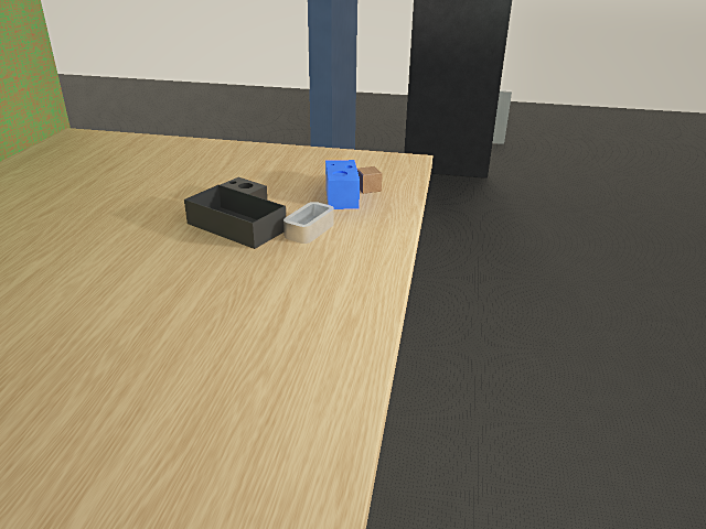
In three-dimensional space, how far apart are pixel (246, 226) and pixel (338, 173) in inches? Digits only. 9.0
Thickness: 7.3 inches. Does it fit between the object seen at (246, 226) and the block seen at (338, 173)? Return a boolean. False
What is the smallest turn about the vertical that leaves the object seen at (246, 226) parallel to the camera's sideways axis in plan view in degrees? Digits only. 34
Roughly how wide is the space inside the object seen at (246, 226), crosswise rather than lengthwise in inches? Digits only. 2.9
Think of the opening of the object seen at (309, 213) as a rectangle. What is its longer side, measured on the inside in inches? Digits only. 3.0
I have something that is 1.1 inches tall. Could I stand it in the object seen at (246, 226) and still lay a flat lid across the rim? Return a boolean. True
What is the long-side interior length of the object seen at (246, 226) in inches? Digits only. 5.8
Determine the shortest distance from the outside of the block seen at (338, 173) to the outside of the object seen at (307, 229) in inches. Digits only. 1.6
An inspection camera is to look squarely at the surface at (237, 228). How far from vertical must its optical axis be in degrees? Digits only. 90
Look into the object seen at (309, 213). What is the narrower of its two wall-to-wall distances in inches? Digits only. 1.4
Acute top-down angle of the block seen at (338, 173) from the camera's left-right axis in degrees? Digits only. 85
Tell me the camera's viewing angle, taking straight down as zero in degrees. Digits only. 60
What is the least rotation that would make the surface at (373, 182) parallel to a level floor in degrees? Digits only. 90
